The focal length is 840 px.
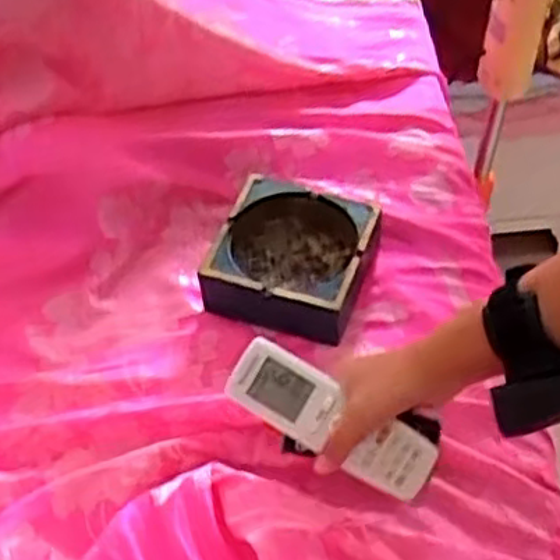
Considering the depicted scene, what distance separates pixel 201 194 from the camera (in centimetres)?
87.8

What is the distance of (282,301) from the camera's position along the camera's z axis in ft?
2.456

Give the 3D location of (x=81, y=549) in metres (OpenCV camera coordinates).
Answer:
(-0.158, 0.214, 0.653)

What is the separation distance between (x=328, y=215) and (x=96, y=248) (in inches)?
8.98

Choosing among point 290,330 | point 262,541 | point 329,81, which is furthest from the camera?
point 329,81

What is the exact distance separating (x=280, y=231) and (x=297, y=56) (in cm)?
23.4

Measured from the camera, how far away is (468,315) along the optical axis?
1.854 ft

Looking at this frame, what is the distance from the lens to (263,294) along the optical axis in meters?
0.751

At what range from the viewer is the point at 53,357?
0.781m

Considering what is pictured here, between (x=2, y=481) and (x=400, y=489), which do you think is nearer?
(x=400, y=489)

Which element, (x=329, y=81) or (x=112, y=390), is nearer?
(x=112, y=390)

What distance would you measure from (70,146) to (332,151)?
270mm

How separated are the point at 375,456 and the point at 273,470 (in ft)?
0.407

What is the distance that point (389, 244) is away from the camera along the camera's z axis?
82.6 cm

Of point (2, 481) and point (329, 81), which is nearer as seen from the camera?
point (2, 481)

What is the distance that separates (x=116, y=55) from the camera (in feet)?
2.821

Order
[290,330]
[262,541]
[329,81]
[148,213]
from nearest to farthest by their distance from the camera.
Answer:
[262,541] → [290,330] → [148,213] → [329,81]

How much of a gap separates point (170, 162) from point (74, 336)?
198mm

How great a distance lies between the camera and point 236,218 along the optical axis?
0.812 meters

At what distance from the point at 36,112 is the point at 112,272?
0.620ft

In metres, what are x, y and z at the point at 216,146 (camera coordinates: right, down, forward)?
(-0.065, -0.134, 0.872)

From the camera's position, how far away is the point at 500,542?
2.101 ft

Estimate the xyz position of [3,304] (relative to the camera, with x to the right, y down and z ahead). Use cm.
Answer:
(-27.0, 2.5, 82.4)
